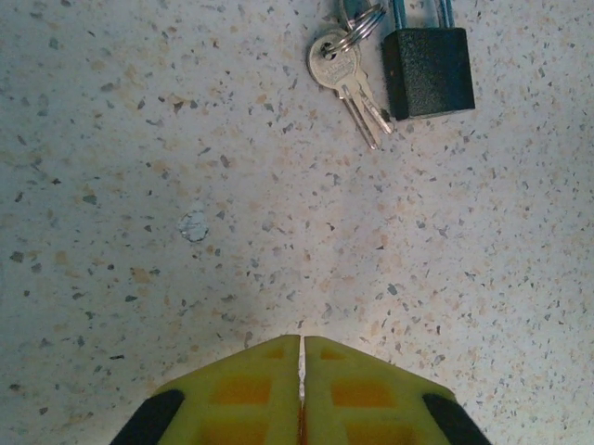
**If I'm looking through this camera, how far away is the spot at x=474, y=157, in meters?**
0.144

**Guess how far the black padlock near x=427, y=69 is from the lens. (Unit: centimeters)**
11.7

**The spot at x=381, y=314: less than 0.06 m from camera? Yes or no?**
no

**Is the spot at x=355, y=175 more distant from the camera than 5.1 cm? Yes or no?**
yes

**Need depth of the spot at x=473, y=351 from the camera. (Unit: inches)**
5.9

